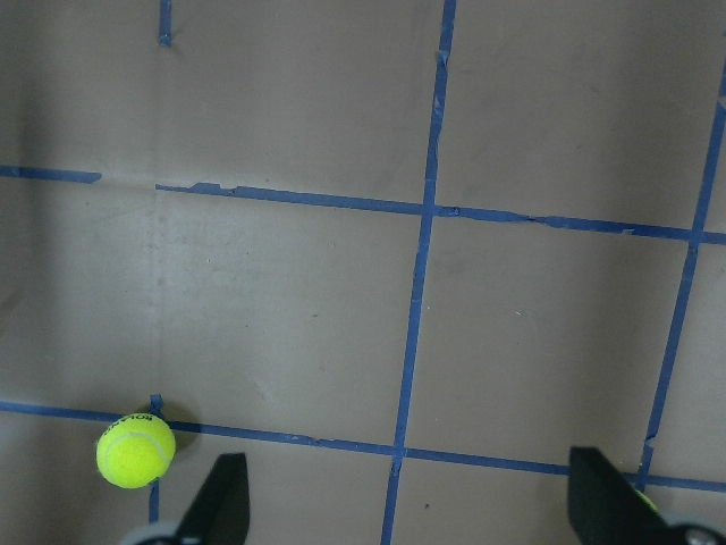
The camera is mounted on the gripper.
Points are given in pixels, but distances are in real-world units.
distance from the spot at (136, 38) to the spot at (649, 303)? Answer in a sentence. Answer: My estimate is 20.3 in.
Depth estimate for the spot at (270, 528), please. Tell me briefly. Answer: Close to 21.4 in.
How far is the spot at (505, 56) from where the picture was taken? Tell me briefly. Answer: Somewhere near 17.5 in.
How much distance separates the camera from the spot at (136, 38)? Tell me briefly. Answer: Somewhere near 18.0 in.
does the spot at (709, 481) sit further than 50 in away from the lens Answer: no
